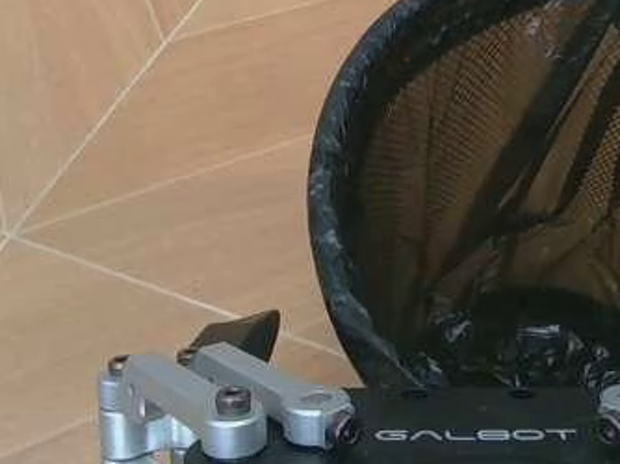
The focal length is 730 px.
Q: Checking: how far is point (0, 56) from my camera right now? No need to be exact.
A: 61 cm
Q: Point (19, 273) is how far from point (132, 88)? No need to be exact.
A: 17 cm
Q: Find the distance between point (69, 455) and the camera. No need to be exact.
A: 44 cm
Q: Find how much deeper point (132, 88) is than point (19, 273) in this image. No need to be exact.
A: 8 cm
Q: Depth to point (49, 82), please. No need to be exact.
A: 59 cm
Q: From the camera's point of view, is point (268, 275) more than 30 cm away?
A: yes
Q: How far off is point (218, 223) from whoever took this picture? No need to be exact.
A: 52 cm
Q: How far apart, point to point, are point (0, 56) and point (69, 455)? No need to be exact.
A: 34 cm
